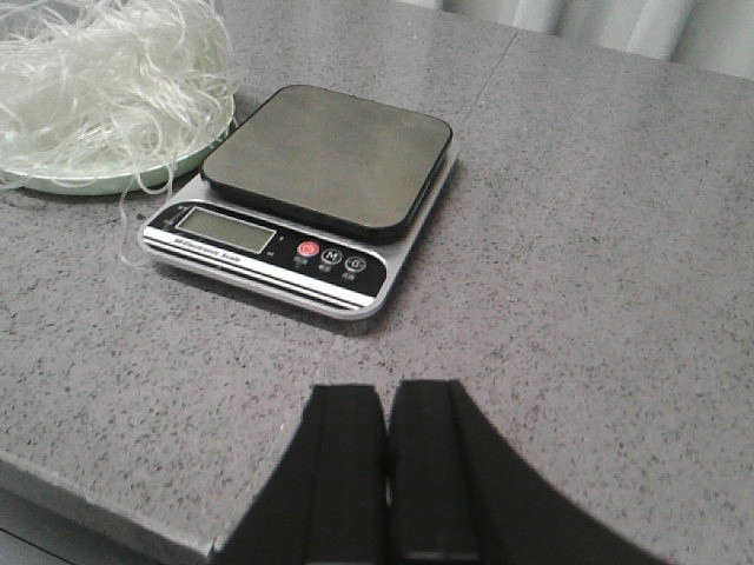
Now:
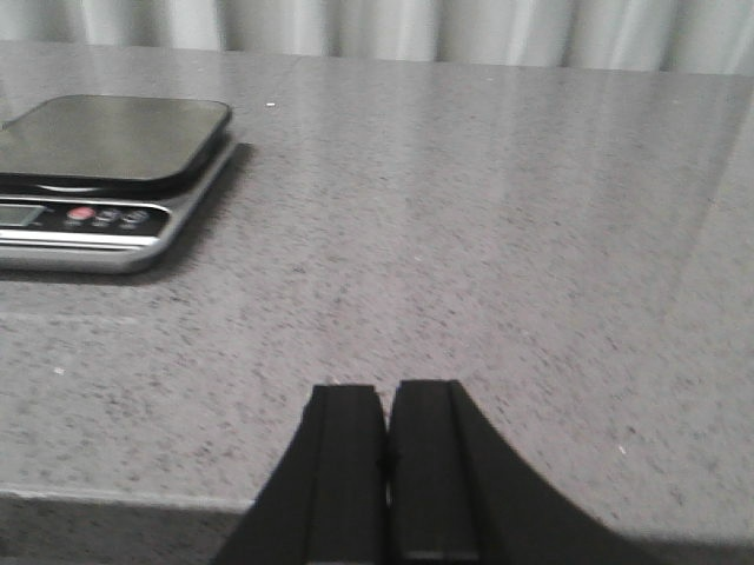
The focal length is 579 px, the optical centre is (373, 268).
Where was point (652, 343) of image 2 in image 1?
out of view
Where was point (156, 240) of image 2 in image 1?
[372, 301]
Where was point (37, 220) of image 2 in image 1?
[270, 249]
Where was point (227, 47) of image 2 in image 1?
[444, 5]
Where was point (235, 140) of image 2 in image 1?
[448, 162]
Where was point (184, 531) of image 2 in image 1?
out of view
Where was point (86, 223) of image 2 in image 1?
[312, 262]
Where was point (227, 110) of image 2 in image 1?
[449, 132]
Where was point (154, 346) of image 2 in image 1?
hidden
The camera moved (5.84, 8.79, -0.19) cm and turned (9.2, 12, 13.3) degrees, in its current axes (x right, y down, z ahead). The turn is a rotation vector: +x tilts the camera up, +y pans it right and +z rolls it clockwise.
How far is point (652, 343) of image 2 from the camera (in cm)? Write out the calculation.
In image 1: out of view, so can't triangulate
Depth by eye ~ 27.9 cm
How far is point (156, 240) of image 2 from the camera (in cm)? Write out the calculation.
In image 1: (372, 301)
Lens distortion: small
Without the rotation = (372, 301) rotated by (-9.2, -12, -13.3) degrees = (268, 411)
Parallax in y = 411 - 240 = 171 px
Pixels from centre = 411 - 268 = 143 px
Depth = (focal length * move down - pixels from centre * move ahead) / parallax = (579 * 8.79 - 143 * (-0.19)) / 171 = (5089.41 - (-27.17)) / 171 = 5116.58 / 171 = 29.9 cm
